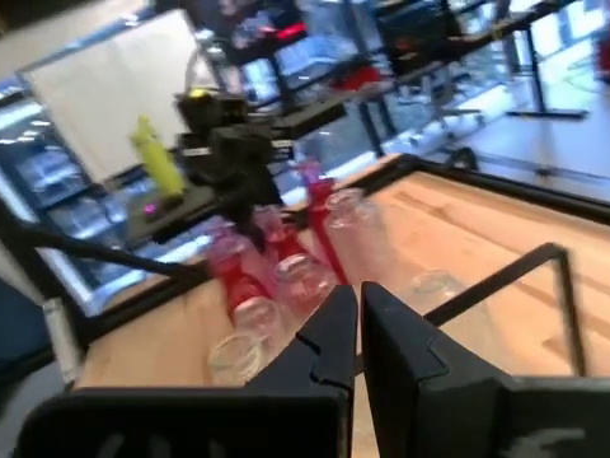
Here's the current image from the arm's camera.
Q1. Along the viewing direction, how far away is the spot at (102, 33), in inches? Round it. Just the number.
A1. 118

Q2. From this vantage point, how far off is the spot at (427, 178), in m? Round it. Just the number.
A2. 0.81

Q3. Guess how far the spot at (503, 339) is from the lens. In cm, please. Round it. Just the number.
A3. 40

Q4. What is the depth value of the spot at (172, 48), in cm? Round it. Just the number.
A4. 313

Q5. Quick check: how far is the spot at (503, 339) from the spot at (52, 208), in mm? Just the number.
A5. 3683

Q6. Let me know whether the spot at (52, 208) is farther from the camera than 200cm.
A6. yes

